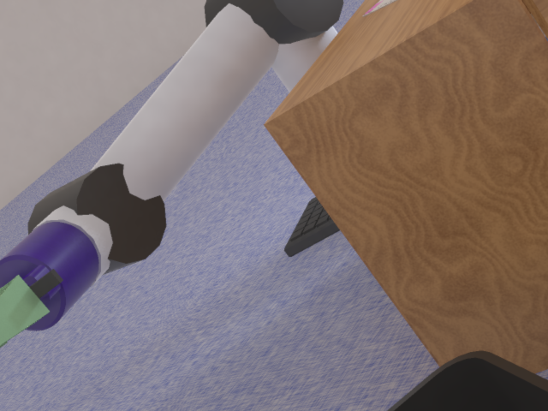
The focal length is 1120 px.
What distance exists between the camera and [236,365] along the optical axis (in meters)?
1.108

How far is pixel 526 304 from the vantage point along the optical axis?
71.1cm

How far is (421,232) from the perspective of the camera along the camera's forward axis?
0.711m

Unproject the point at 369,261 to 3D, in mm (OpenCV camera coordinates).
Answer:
(63, 37, 735)

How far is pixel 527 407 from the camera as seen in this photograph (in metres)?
0.594

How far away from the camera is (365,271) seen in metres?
1.106

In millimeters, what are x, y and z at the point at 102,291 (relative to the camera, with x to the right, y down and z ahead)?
(-278, 139, 1807)

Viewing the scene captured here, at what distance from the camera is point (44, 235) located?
0.884 metres

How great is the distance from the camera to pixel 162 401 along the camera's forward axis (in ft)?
3.795

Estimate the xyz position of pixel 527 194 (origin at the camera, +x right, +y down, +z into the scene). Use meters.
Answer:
(0.153, -0.006, 0.673)

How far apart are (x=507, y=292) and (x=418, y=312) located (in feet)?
0.205

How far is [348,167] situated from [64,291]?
27.0cm

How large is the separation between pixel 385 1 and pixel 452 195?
8.04 inches

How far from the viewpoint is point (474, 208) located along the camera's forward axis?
690mm

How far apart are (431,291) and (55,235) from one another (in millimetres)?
320

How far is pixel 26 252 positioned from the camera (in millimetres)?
855

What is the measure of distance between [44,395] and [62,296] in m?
0.667

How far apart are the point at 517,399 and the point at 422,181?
15.5 cm

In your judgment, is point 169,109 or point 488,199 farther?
point 169,109
